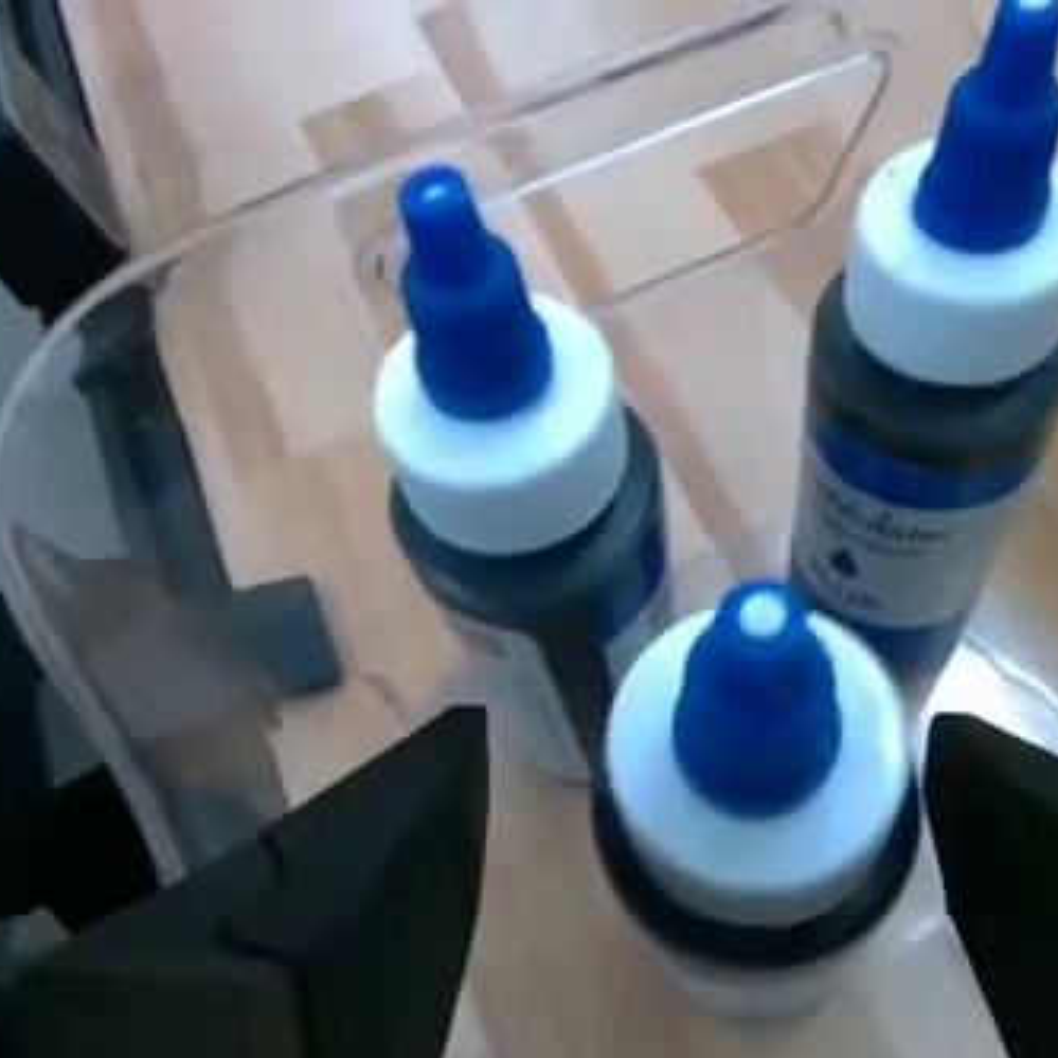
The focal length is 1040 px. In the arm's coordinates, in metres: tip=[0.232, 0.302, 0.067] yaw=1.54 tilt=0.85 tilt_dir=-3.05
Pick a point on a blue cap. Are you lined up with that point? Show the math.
Blue cap: at (481, 338)
Where the gripper would land if lowered vertically: (713, 753)
Error right in the picture ≈ -0.019 m
Error up in the picture ≈ 0.030 m
Picture right, in the arm's axes = (cos(yaw), sin(yaw)) = (cos(1.54), sin(1.54)) = (0.031, 1.000)
Picture up, in the arm's axes = (-sin(yaw), cos(yaw)) = (-1.000, 0.031)
Move = error right × picture right + error up × picture up = -0.019 × (0.031, 1.000) + 0.030 × (-1.000, 0.031) = (-0.031, -0.018) m
Target = tip + move = (0.232, 0.302) + (-0.031, -0.018) = (0.201, 0.284) m
Length of the move = √((-0.031)² + (-0.018)²) = 0.036 m
Lined up (within 0.02 m)? 0.036 ≥ 0.02, so no
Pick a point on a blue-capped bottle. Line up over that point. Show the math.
Blue-capped bottle: at (942, 370)
Where the gripper would land if lowered vertically: (713, 753)
Error right in the picture ≈ 0.028 m
Error up in the picture ≈ 0.043 m
Picture right, in the arm's axes = (cos(yaw), sin(yaw)) = (cos(1.54), sin(1.54)) = (0.031, 1.000)
Picture up, in the arm's axes = (-sin(yaw), cos(yaw)) = (-1.000, 0.031)
Move = error right × picture right + error up × picture up = 0.028 × (0.031, 1.000) + 0.043 × (-1.000, 0.031) = (-0.042, 0.029) m
Target = tip + move = (0.232, 0.302) + (-0.042, 0.029) = (0.190, 0.331) m
Length of the move = √((-0.042)² + 0.029²) = 0.051 m
Lined up before moving (within 0.02 m)? 0.051 ≥ 0.02, so no
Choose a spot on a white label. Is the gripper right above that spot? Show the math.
White label: at (891, 560)
Where the gripper would land if lowered vertically: (713, 753)
Error right in the picture ≈ 0.026 m
Error up in the picture ≈ 0.039 m
Picture right, in the arm's axes = (cos(yaw), sin(yaw)) = (cos(1.54), sin(1.54)) = (0.031, 1.000)
Picture up, in the arm's axes = (-sin(yaw), cos(yaw)) = (-1.000, 0.031)
Move = error right × picture right + error up × picture up = 0.026 × (0.031, 1.000) + 0.039 × (-1.000, 0.031) = (-0.038, 0.027) m
Target = tip + move = (0.232, 0.302) + (-0.038, 0.027) = (0.194, 0.329) m
Length of the move = √((-0.038)² + 0.027²) = 0.047 m
Lined up (within 0.02 m)? 0.047 ≥ 0.02, so no
